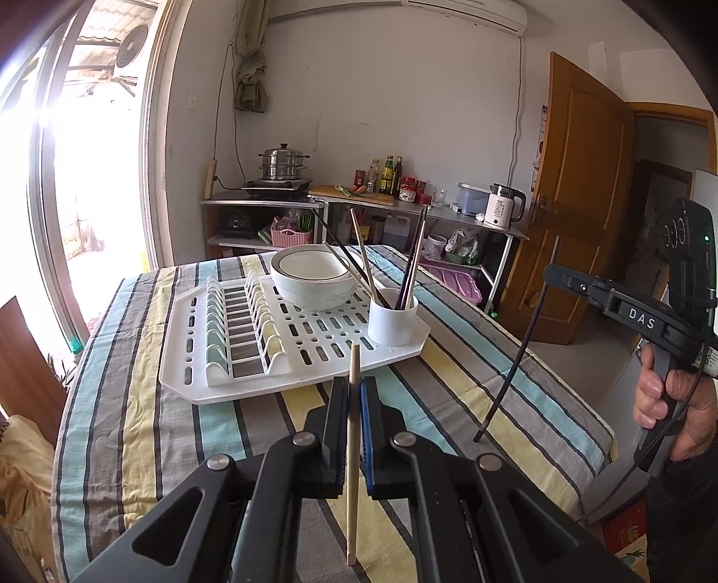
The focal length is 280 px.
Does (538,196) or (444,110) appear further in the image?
(444,110)

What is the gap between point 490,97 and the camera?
1222mm

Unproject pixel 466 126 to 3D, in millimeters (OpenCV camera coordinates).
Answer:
(716, -1212, 1370)

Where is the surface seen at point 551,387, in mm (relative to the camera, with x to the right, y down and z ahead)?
(327, 122, 363)

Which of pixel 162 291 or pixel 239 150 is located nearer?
pixel 162 291

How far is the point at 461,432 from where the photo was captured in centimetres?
29.1

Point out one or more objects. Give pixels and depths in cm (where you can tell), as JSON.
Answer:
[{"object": "white drying rack", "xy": [216, 381], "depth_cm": 29.1}, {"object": "steamer pot", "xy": [282, 166], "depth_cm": 136.5}, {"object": "kettle", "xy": [503, 206], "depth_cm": 121.6}, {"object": "table", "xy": [470, 372], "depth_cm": 38.4}, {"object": "white utensil cup", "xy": [392, 323], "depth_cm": 37.9}, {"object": "light wooden chopstick", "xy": [352, 470]}]

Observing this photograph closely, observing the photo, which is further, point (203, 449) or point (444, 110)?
point (444, 110)

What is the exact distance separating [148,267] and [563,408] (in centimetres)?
180.5

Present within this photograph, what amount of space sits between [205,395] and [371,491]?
0.278 metres

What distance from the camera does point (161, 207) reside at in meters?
1.076

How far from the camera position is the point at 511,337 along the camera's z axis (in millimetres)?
477

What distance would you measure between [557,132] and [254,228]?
1901mm

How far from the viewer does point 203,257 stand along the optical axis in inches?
59.80

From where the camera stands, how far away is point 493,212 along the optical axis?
1.264 metres

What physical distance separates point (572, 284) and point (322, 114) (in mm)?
1855

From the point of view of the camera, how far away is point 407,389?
346 millimetres

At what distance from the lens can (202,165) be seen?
1.220 m
